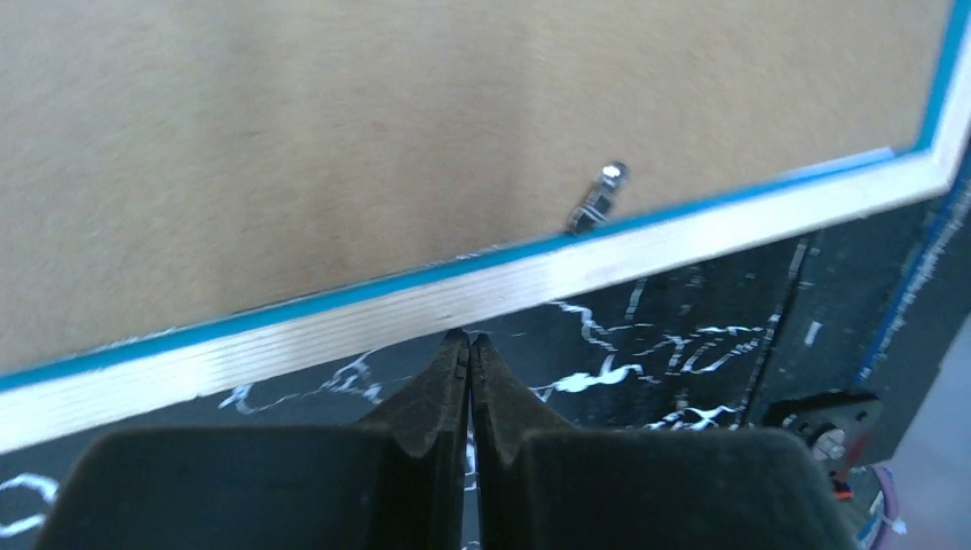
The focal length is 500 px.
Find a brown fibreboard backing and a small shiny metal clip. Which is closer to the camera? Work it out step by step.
Brown fibreboard backing: at (265, 151), depth ~ 12.1 cm
Small shiny metal clip: at (587, 217), depth ~ 15.3 cm
Comparison: 12.1 < 15.3
Closer to the camera: brown fibreboard backing
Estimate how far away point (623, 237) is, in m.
0.160
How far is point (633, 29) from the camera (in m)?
0.134
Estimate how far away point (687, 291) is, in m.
0.182
